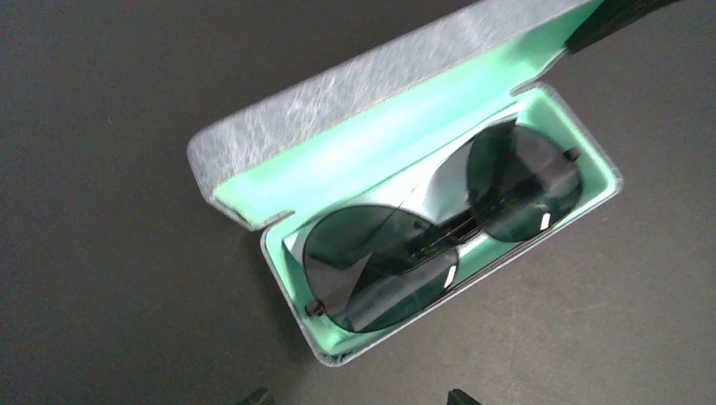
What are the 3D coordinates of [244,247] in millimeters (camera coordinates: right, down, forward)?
(-54, 20, 170)

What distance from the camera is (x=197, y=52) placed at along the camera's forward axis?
19.4 centimetres

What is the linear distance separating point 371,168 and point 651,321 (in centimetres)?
16.6

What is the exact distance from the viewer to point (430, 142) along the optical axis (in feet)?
0.55

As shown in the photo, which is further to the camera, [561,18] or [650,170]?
[650,170]

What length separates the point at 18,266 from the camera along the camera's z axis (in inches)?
6.14

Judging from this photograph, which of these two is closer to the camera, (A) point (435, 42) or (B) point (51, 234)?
(A) point (435, 42)

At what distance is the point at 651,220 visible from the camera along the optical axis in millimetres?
203

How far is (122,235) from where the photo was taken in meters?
0.17

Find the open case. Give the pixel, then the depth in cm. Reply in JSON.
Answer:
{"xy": [583, 211], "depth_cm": 16.5}

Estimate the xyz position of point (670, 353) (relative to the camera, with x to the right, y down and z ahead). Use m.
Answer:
(0.157, 0.075, 0.184)

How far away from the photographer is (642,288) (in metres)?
0.19

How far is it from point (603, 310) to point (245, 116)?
7.61 inches

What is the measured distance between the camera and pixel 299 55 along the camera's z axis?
7.93 inches

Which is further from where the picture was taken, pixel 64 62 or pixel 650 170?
pixel 650 170

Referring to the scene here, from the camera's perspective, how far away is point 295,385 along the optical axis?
158 millimetres

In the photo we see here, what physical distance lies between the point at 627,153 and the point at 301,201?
0.634 ft

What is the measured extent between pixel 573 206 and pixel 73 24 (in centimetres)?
26.3
